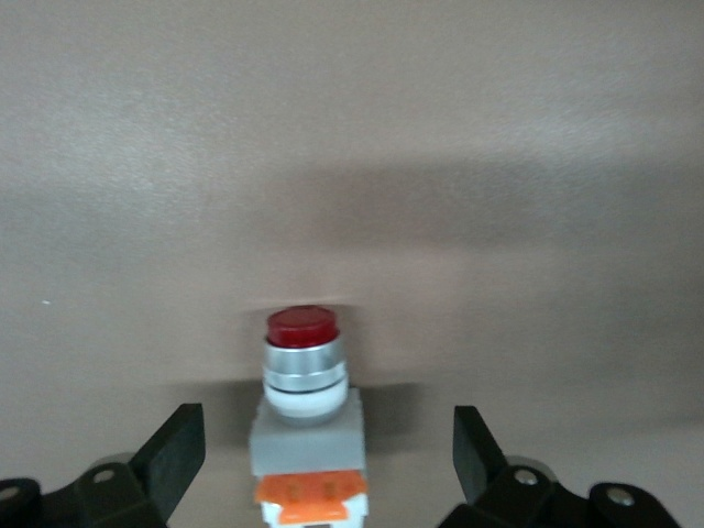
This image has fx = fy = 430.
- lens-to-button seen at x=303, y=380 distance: 137 millimeters
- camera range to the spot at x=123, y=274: 153 millimeters
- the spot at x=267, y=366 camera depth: 140 millimeters
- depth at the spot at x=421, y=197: 152 millimeters
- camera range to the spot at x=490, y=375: 167 millimeters
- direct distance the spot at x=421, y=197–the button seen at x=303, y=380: 75 millimeters
